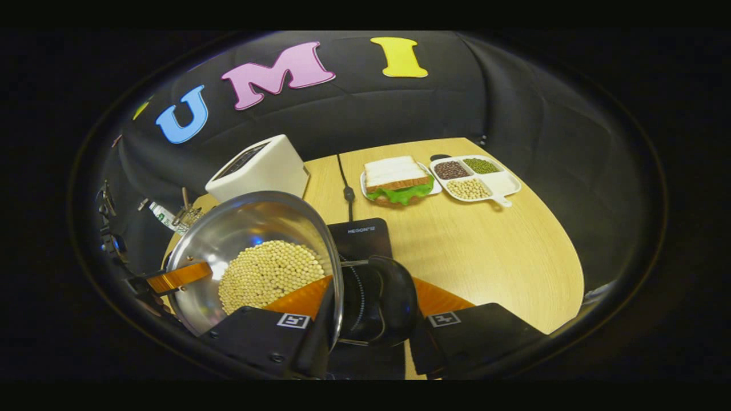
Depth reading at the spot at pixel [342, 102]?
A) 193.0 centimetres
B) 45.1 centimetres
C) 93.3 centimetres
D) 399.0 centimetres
B)

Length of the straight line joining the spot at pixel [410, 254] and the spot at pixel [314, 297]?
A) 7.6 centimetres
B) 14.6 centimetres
B)

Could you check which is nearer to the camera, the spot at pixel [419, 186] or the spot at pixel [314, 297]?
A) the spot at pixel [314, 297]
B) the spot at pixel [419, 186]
A)

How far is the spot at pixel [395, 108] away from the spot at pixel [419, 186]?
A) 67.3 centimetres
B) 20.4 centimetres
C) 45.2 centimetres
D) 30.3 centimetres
C)

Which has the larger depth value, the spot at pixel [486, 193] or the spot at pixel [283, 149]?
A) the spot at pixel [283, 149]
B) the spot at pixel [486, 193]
A)

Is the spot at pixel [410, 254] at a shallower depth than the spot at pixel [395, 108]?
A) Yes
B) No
A)

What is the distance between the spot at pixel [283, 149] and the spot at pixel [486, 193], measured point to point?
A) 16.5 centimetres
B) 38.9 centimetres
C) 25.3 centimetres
B)

